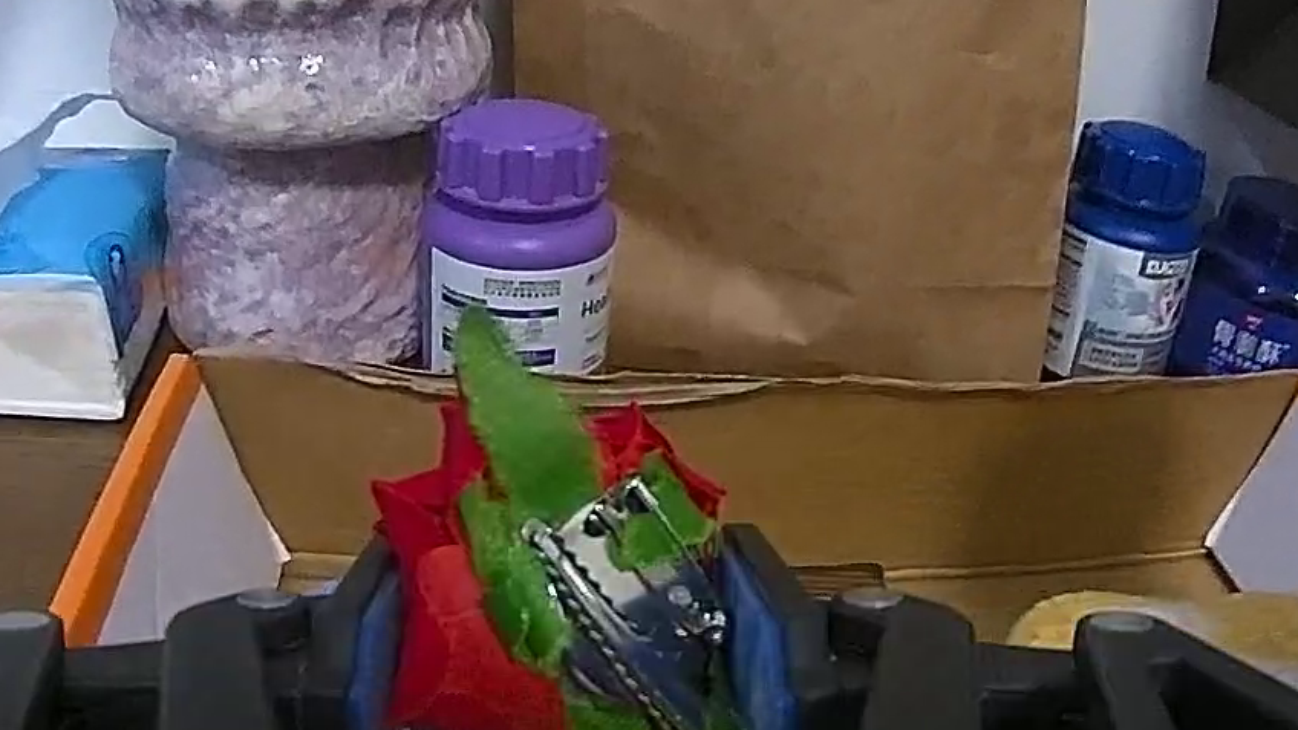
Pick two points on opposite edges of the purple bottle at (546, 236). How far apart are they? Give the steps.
True size ≈ 6.0 cm
Edge pixels: (424, 233), (615, 238)
Apparent size = √((615 - 424)² + (238 - 233)²) = 191 px
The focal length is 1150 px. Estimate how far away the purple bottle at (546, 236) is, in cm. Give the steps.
Depth = focal length · true size / apparent size = 1150 · 6.0 / 191 = 36.1 cm
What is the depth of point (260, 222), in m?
0.373
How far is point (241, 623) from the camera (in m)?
0.094
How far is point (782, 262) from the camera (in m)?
0.394
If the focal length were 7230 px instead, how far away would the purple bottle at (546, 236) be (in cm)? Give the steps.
Depth = focal length · true size / apparent size = 7230 · 6.0 / 191 = 227.1 cm
